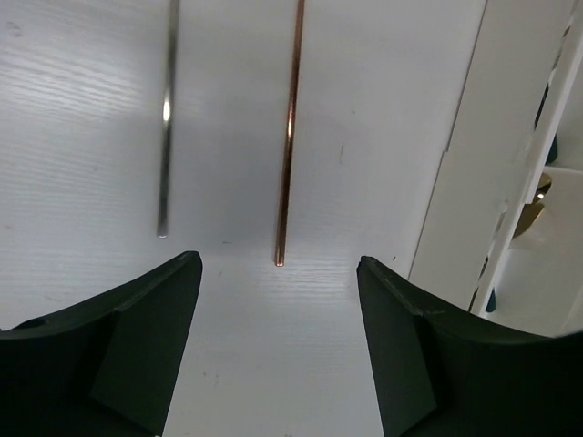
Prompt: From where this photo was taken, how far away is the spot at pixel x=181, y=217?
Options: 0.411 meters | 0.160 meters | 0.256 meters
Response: 0.256 meters

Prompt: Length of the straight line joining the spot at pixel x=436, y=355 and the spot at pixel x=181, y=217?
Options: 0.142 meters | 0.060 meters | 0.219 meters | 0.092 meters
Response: 0.219 meters

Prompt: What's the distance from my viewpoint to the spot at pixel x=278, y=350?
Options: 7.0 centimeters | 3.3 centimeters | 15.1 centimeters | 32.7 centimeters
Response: 32.7 centimeters

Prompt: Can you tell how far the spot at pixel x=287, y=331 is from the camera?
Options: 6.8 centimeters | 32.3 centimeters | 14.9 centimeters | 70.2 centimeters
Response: 32.3 centimeters

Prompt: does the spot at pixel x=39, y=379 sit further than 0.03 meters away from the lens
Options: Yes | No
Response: Yes

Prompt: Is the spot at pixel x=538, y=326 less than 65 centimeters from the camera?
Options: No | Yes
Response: Yes

